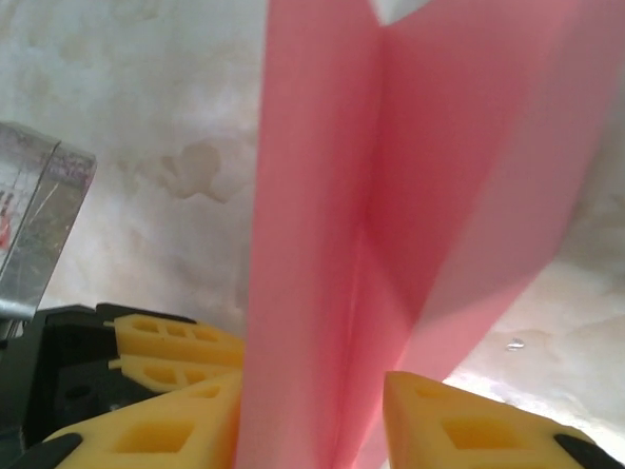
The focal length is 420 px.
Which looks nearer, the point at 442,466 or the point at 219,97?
the point at 442,466

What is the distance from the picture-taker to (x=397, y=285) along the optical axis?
0.483ft

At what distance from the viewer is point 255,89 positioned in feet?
0.549

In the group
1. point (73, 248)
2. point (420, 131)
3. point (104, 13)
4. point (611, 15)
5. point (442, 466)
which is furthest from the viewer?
point (73, 248)

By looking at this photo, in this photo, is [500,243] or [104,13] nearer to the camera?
[500,243]

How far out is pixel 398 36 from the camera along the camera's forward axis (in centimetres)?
13.5

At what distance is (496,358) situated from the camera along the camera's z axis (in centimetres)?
13.2

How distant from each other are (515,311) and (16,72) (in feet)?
1.014

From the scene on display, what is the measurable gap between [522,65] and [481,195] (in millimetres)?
39

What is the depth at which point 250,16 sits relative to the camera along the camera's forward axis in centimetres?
16.4

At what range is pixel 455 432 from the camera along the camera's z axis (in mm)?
70

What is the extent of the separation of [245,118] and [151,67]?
63 mm

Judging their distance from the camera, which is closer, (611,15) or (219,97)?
(611,15)

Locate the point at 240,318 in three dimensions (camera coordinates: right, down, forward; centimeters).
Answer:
(-3.3, 3.8, 18.9)

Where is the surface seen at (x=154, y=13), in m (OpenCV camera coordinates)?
(-0.073, -0.102, 0.191)

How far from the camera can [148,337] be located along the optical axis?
5.73 inches

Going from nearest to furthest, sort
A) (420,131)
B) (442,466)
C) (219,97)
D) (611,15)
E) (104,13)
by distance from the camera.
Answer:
(442,466) → (611,15) → (420,131) → (219,97) → (104,13)

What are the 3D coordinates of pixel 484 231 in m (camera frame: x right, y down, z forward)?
(0.054, -0.001, 0.130)

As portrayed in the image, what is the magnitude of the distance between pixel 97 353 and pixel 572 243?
5.93 inches

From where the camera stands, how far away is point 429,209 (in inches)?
5.43

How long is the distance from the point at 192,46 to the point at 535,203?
15.2 cm

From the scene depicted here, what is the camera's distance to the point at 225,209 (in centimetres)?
18.4
